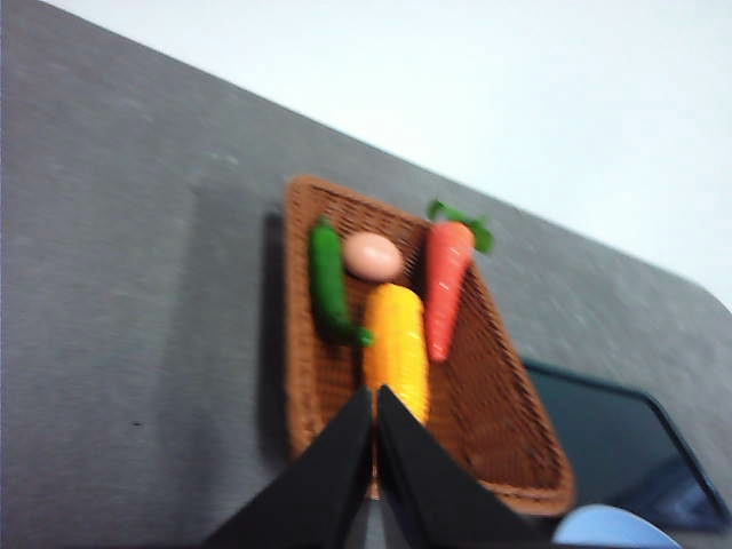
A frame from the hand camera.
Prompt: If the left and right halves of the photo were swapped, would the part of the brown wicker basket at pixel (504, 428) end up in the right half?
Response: no

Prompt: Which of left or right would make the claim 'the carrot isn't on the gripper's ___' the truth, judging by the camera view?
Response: left

